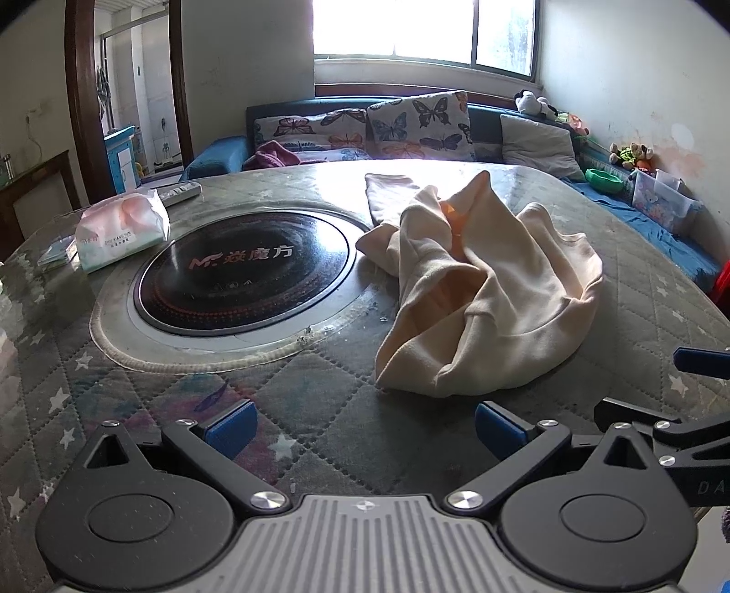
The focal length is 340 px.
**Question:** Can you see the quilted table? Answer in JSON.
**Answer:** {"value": true}

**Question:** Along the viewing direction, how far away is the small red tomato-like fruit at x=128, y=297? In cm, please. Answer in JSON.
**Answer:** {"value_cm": null}

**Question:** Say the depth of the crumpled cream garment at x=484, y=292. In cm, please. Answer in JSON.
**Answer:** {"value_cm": 18.7}

